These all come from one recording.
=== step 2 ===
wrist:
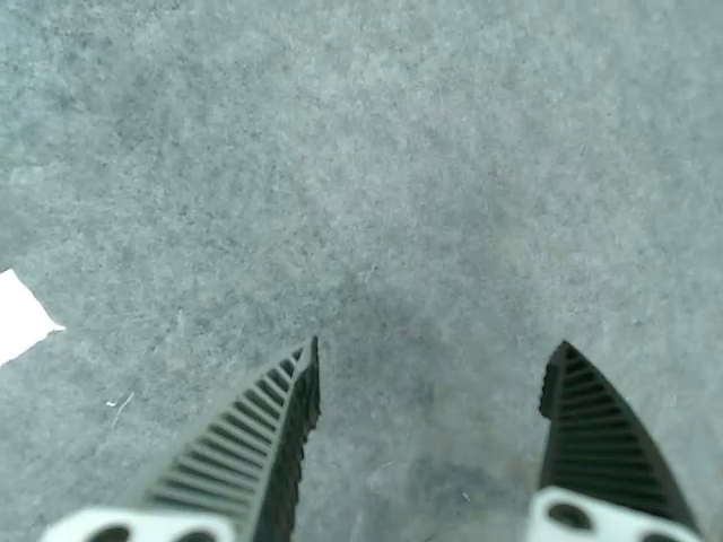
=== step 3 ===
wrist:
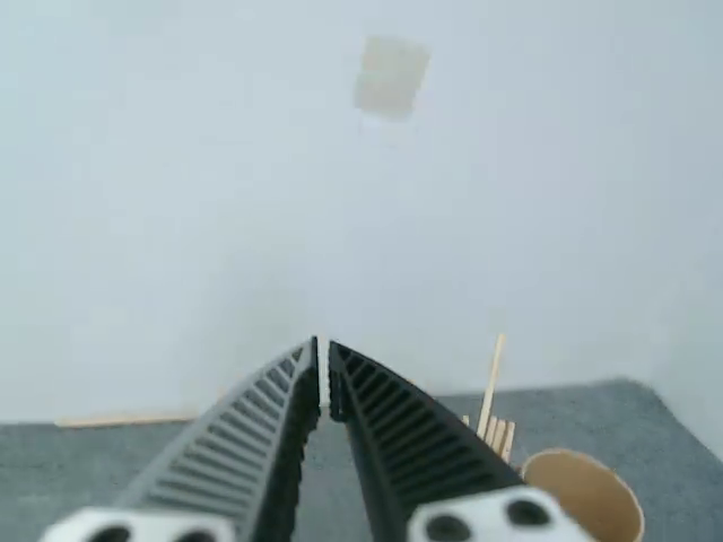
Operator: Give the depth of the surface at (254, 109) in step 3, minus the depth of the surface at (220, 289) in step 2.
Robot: 25 cm
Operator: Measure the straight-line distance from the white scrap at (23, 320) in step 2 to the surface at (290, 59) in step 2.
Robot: 12 cm
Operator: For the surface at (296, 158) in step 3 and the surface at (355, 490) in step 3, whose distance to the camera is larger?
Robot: the surface at (355, 490) in step 3
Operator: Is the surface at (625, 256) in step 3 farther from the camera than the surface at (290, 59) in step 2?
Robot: yes
